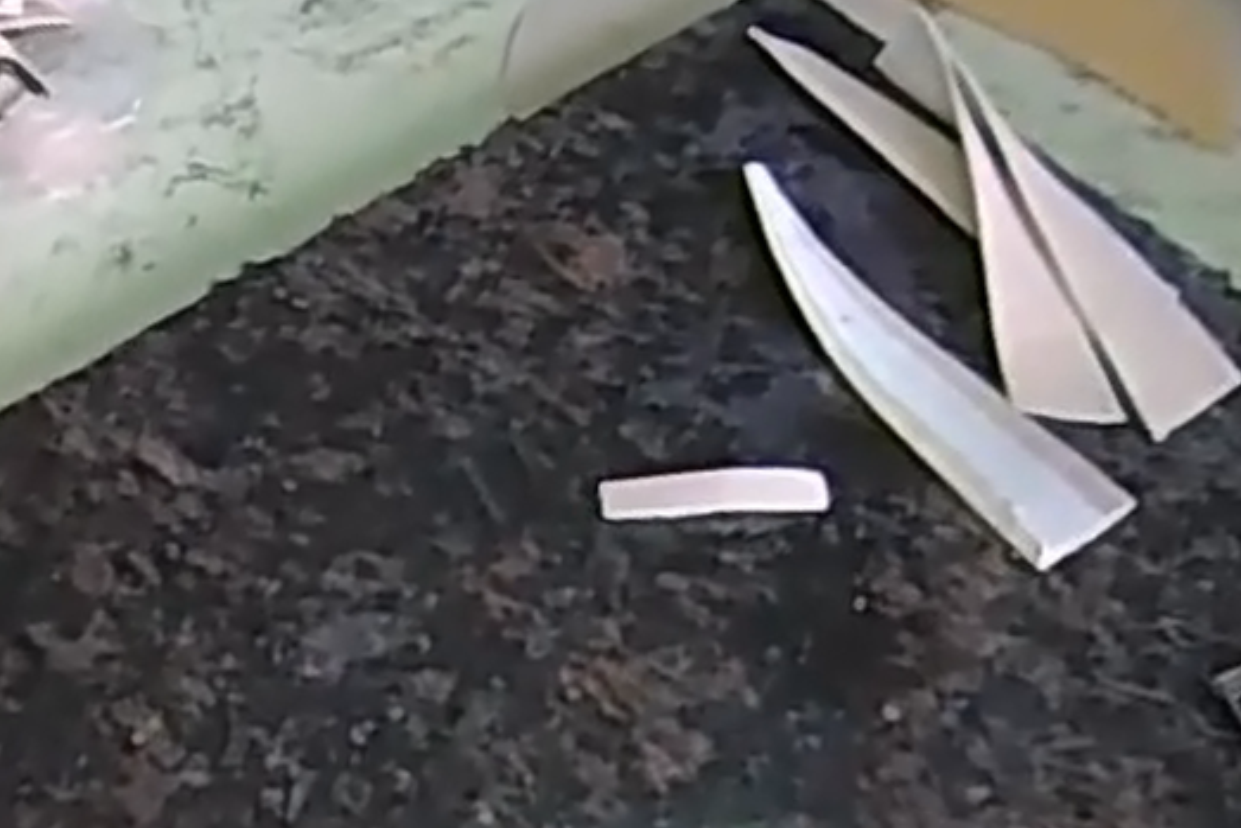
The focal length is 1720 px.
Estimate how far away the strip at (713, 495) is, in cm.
37.0
